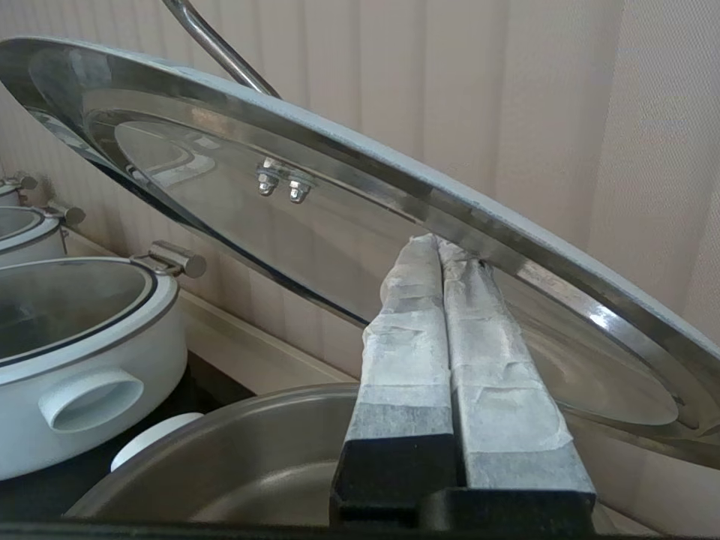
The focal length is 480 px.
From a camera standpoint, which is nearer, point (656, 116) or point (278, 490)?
point (656, 116)

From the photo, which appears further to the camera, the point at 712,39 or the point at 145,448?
the point at 145,448

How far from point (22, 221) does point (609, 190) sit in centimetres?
96.8

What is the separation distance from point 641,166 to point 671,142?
2.1cm

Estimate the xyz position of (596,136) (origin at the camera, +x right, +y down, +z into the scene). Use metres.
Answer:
(0.157, -0.088, 0.307)

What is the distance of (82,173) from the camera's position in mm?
991

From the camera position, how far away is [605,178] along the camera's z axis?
31.0cm

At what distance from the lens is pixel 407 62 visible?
0.397 m

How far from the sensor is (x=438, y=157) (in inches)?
15.84

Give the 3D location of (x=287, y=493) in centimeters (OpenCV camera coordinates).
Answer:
(-5.8, 18.1, 39.6)

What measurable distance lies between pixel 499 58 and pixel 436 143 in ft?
0.279

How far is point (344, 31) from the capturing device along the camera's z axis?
1.422ft

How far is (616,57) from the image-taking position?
0.285m

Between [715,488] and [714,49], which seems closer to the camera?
[714,49]

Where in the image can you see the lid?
[340,224]

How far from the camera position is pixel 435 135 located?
398mm

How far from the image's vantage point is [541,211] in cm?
34.9

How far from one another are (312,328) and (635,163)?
0.424 metres
